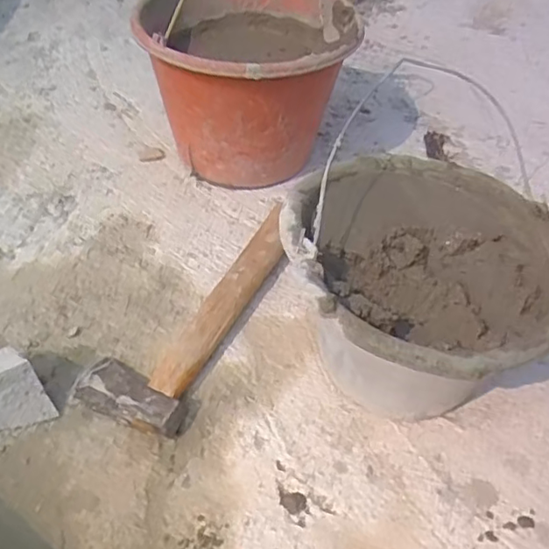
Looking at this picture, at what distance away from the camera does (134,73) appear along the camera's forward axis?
103.1 cm

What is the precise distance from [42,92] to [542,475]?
2.984 feet

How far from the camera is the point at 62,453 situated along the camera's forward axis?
0.560 metres

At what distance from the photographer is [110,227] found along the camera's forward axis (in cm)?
76.7

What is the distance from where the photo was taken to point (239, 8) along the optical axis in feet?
2.823

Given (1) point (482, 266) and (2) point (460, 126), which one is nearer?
(1) point (482, 266)

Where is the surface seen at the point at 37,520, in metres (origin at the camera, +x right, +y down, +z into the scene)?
(-0.202, 0.208, 0.519)

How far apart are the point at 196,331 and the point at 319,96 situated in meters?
0.328

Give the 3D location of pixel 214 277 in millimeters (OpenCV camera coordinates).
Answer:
(-71, 3, 713)

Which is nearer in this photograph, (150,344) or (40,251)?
(150,344)

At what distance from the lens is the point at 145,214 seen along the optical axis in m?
0.786

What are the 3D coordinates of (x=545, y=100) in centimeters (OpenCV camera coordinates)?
(42.4, -27.3, 94.5)

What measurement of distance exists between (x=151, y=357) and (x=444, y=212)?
0.330m

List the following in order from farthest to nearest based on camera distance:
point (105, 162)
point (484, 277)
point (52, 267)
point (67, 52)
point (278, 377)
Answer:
point (67, 52) > point (105, 162) > point (52, 267) > point (278, 377) > point (484, 277)

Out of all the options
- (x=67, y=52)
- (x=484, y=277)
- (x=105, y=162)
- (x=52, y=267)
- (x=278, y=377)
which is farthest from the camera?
(x=67, y=52)

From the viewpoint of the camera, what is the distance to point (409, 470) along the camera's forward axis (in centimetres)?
55.6

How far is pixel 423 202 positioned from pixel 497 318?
14.2 cm

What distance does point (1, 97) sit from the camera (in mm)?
972

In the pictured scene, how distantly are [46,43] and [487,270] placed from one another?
3.110 ft

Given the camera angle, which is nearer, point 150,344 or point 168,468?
point 168,468

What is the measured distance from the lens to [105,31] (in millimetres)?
1136

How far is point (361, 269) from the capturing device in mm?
540

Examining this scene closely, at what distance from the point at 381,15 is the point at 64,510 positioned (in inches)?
41.85
